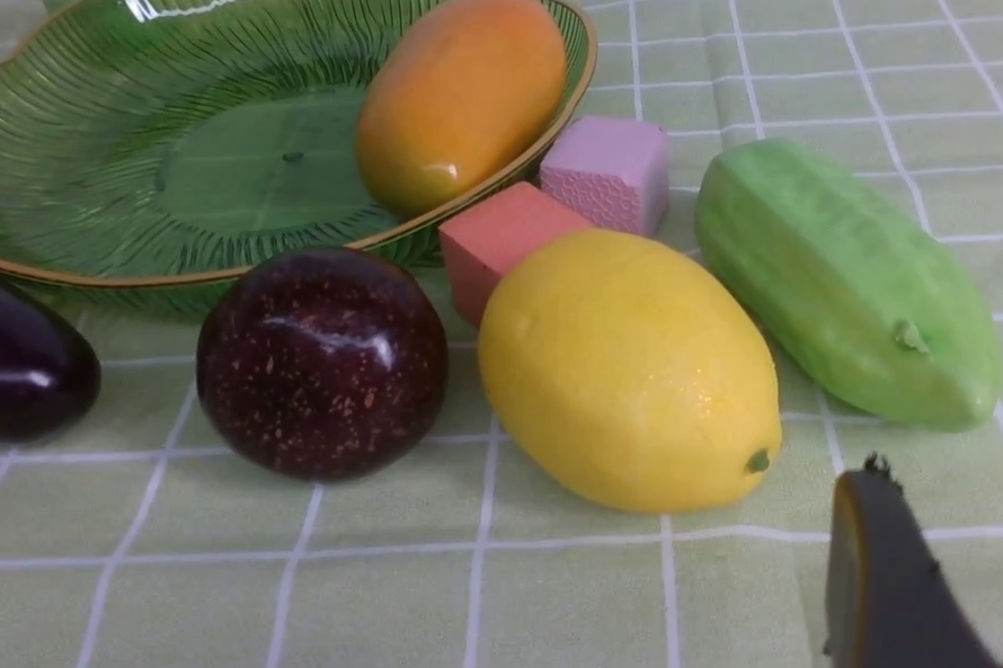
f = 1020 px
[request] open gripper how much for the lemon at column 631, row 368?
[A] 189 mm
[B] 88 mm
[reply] B
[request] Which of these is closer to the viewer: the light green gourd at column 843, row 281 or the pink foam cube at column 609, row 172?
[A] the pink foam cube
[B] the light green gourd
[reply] B
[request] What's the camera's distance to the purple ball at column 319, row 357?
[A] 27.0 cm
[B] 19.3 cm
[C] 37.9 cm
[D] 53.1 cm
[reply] A
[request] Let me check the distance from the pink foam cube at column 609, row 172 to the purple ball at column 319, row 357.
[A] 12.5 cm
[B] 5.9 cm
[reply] A
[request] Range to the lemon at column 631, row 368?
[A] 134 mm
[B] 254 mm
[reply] B
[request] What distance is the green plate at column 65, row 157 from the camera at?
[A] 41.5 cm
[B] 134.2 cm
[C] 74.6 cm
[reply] A
